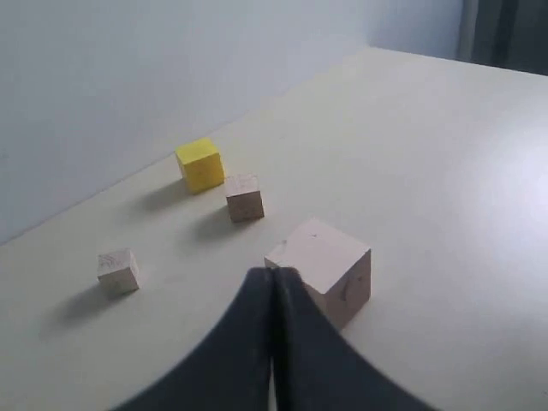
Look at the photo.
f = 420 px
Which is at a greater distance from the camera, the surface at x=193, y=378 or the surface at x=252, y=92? surface at x=252, y=92
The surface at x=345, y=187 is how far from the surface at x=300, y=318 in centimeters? 57.0
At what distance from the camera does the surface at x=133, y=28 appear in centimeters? 66.7
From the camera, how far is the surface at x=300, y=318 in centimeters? 8.7
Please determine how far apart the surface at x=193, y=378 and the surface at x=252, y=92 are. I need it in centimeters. 85.3
